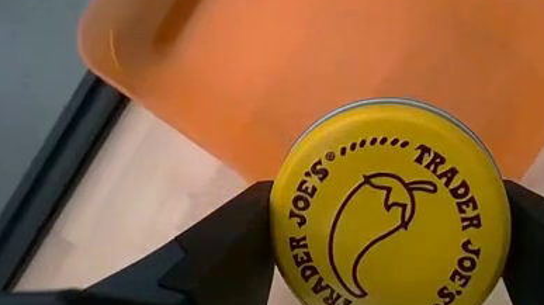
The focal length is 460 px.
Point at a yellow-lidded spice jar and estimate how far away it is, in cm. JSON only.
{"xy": [387, 218], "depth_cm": 8.5}
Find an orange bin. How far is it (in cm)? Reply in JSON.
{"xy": [350, 28], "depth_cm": 24.1}
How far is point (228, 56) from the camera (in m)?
0.24
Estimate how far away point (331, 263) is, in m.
0.09
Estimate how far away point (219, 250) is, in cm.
7.1
